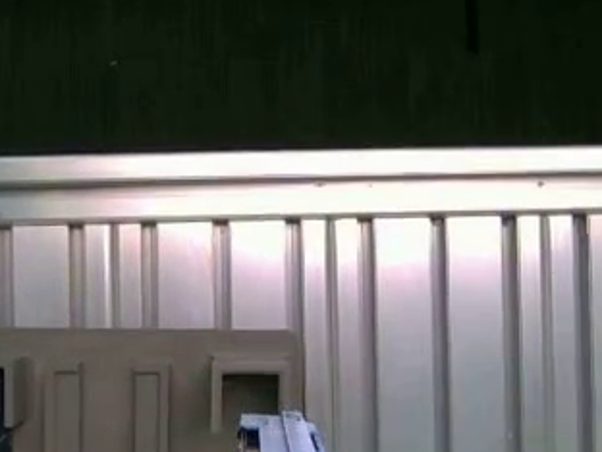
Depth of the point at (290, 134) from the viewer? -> 1.25 m
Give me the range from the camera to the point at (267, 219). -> 0.42 m
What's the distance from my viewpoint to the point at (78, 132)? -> 1.23 m
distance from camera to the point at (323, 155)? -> 0.42 m
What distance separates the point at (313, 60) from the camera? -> 1.26 m
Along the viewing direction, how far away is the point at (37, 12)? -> 1.24 m
